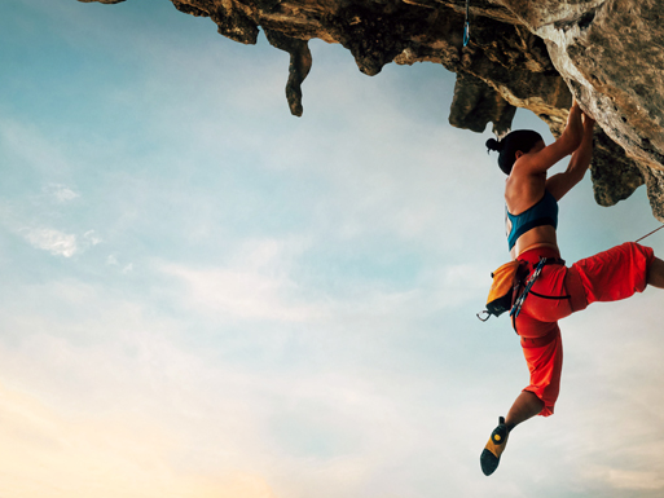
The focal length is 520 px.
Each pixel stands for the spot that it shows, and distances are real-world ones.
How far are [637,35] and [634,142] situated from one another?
1.27 meters

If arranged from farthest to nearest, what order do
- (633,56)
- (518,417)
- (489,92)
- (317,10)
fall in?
1. (489,92)
2. (317,10)
3. (518,417)
4. (633,56)

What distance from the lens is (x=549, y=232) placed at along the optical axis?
226 inches

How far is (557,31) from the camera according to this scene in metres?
5.53

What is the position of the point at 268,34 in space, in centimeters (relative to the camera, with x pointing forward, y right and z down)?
(985, -126, -417)

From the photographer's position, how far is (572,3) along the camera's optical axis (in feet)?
17.0

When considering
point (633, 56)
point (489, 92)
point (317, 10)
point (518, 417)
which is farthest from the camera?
point (489, 92)

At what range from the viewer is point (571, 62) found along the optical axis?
5478 mm

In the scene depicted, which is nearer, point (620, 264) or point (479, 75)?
point (620, 264)

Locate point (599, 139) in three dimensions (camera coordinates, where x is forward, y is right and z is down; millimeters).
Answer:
(9319, 4473, -1870)

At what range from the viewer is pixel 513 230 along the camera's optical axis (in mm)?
5977

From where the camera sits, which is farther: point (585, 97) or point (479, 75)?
point (479, 75)

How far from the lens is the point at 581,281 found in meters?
5.19

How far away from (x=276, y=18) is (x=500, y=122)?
4948mm

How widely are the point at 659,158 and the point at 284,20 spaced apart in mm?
6163

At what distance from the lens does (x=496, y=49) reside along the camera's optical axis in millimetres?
8602

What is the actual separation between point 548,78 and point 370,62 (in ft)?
9.78

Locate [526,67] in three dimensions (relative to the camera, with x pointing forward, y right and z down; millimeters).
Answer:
(9032, 3191, -3037)

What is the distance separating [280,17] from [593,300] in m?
6.73

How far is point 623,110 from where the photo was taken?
5302 mm

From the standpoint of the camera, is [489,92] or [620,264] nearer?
[620,264]

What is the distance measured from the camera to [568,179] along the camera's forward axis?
621 cm

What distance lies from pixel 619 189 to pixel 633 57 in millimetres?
5939
